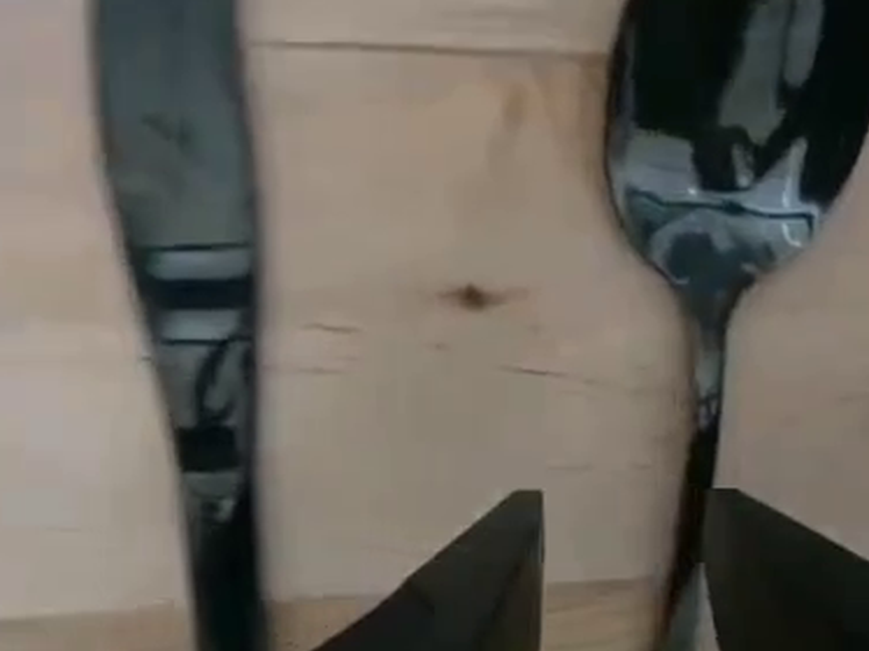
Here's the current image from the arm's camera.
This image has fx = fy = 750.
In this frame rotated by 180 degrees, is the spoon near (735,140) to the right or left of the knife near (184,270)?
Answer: Left.
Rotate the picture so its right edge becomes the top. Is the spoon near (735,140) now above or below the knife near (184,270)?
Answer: Above.
